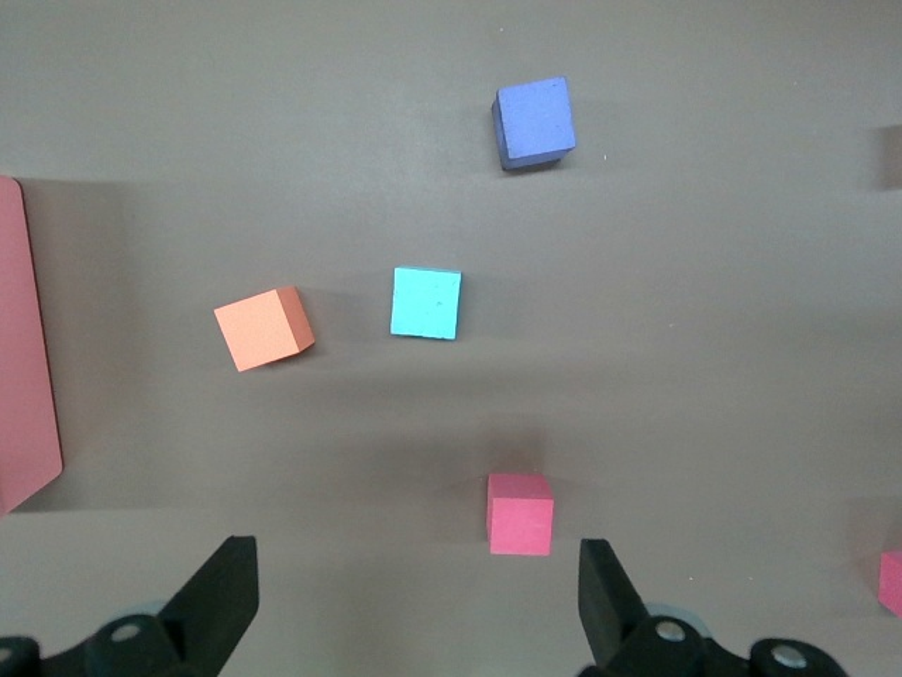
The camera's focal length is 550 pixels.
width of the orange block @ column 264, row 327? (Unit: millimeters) 74 millimeters.
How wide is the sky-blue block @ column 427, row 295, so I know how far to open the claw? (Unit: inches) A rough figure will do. 2 inches.
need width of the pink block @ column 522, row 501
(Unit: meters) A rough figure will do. 0.06 meters.
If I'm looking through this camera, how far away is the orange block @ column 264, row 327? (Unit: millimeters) 483 millimeters.
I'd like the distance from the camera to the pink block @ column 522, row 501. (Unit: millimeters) 518 millimeters.
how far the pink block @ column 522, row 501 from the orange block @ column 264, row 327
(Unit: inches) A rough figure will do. 11 inches.
